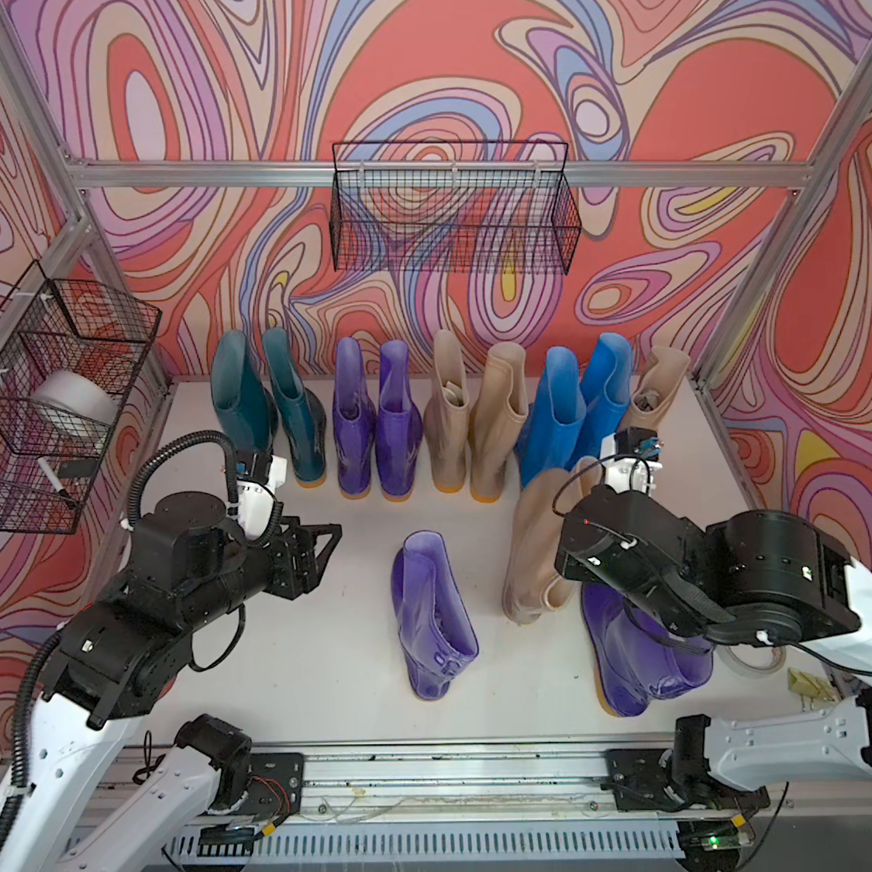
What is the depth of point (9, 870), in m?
0.38
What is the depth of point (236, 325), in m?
1.16
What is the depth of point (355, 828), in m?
0.72
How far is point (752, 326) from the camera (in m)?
1.11
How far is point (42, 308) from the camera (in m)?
0.81
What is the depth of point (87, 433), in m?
0.74
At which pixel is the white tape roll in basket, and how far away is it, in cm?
(71, 391), 74.9 cm
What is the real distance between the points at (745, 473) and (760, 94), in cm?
66.5
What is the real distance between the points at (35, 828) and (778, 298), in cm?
124.5
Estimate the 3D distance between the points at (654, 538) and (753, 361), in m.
0.90
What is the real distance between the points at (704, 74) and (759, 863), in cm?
103.9
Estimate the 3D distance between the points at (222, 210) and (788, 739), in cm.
105.8
